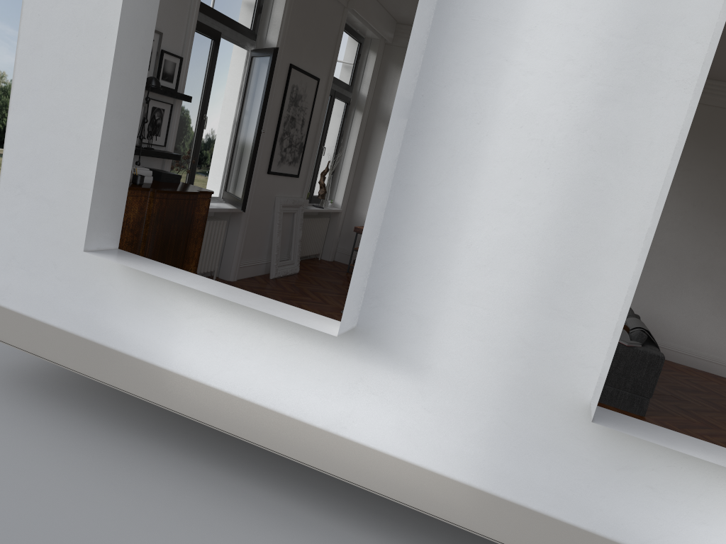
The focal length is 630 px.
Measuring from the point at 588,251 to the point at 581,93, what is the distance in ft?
2.48

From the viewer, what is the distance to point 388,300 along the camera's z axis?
11.2ft

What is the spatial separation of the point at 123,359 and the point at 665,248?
7966 millimetres

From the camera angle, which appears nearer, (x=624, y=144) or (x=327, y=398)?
(x=624, y=144)

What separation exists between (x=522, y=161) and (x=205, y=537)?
2613 mm

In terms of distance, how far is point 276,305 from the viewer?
3.53 m

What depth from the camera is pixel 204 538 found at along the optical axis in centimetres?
343

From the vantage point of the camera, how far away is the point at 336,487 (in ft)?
14.1

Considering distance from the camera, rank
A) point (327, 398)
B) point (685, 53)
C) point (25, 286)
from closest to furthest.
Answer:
point (685, 53) < point (327, 398) < point (25, 286)

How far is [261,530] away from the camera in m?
3.62

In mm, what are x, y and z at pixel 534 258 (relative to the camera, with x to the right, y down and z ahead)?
(863, -135, 3154)

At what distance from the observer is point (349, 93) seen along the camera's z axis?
398 inches

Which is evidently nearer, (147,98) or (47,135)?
(47,135)

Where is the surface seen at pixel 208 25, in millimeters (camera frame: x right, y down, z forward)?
(-1528, -2584, 6228)

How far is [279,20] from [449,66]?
175 inches

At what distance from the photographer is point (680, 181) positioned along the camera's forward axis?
9.05 meters

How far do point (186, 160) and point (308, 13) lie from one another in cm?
260

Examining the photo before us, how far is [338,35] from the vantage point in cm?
844

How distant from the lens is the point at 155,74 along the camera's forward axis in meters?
5.26

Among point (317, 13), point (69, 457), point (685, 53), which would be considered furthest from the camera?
point (317, 13)

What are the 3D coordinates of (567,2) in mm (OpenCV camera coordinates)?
(969, -1342, 2977)

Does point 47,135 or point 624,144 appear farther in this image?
point 47,135

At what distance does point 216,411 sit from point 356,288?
4.18 feet
